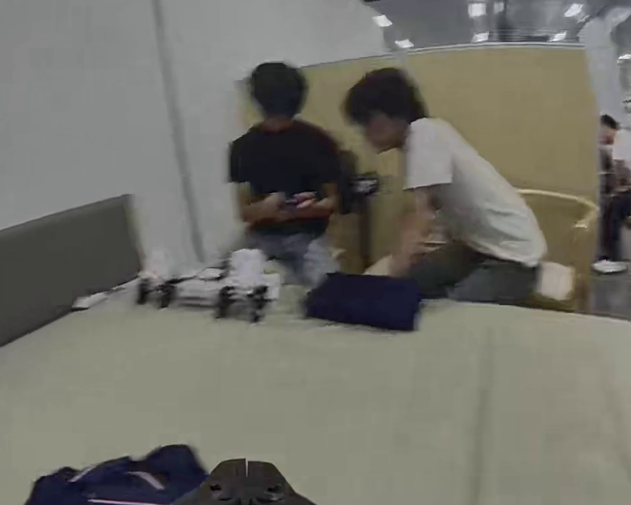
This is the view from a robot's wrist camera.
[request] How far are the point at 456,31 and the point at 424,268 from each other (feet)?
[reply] I'd say 20.9 feet.
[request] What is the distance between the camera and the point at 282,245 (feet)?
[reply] It's about 4.9 feet away.
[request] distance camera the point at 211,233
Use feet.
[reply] The depth is 6.8 feet.
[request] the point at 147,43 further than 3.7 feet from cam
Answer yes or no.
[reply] Yes.
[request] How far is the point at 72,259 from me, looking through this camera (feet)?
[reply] Looks like 4.1 feet.
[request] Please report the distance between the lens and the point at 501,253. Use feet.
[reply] The depth is 3.8 feet.
